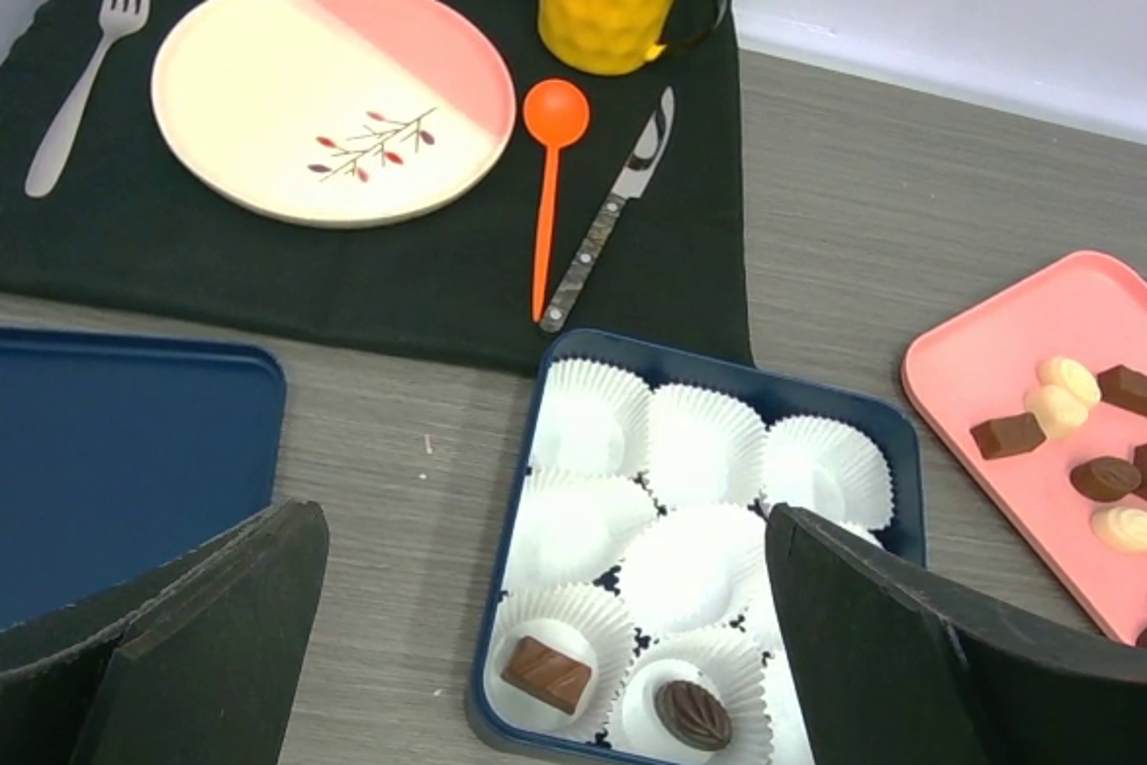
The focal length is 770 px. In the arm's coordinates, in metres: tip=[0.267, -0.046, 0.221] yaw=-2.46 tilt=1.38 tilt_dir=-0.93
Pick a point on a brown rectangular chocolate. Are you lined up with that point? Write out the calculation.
Brown rectangular chocolate: at (549, 675)
Spot straight below the gripper: (478, 680)
Gap right in the picture ≈ 0.032 m
Gap up in the picture ≈ 0.009 m
Picture right, in the arm's axes = (cos(yaw), sin(yaw)) = (cos(-2.46), sin(-2.46)) = (-0.777, -0.630)
Picture up, in the arm's axes = (-sin(yaw), cos(yaw)) = (0.630, -0.777)
Move = gap right * picture right + gap up * picture up = 0.032 * (-0.777, -0.630) + 0.009 * (0.630, -0.777) = (-0.019, -0.027) m
New position = tip + move = (0.267, -0.046) + (-0.019, -0.027) = (0.248, -0.073) m
Distance to move = sqrt((-0.019)^2 + (-0.027)^2) = 0.033 m
Lined up (within 0.02 m)? 0.033 >= 0.02, so no
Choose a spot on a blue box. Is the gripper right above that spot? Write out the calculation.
Blue box: at (779, 396)
Spot straight below the gripper: (478, 680)
Gap right in the picture ≈ 0.144 m
Gap up in the picture ≈ 0.141 m
Picture right, in the arm's axes = (cos(yaw), sin(yaw)) = (cos(-2.46), sin(-2.46)) = (-0.777, -0.630)
Picture up, in the arm's axes = (-sin(yaw), cos(yaw)) = (0.630, -0.777)
Move = gap right * picture right + gap up * picture up = 0.144 * (-0.777, -0.630) + 0.141 * (0.630, -0.777) = (-0.023, -0.200) m
New position = tip + move = (0.267, -0.046) + (-0.023, -0.200) = (0.244, -0.246) m
Distance to move = sqrt((-0.023)^2 + (-0.200)^2) = 0.201 m
Lined up (within 0.02 m)? 0.201 >= 0.02, so no
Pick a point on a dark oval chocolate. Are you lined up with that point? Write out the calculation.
Dark oval chocolate: at (691, 715)
Spot straight below the gripper: (478, 680)
Gap right in the picture ≈ 0.093 m
Gap up in the picture ≈ -0.006 m
Picture right, in the arm's axes = (cos(yaw), sin(yaw)) = (cos(-2.46), sin(-2.46)) = (-0.777, -0.630)
Picture up, in the arm's axes = (-sin(yaw), cos(yaw)) = (0.630, -0.777)
Move = gap right * picture right + gap up * picture up = 0.093 * (-0.777, -0.630) + (-0.006) * (0.630, -0.777) = (-0.076, -0.054) m
New position = tip + move = (0.267, -0.046) + (-0.076, -0.054) = (0.191, -0.100) m
Distance to move = sqrt((-0.076)^2 + (-0.054)^2) = 0.093 m
Lined up (within 0.02 m)? 0.093 >= 0.02, so no
